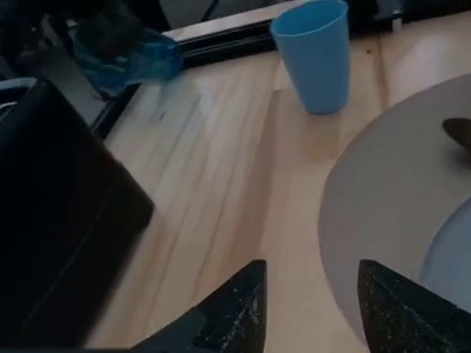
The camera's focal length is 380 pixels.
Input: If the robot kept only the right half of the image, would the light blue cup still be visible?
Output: yes
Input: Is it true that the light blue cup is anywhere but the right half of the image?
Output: no
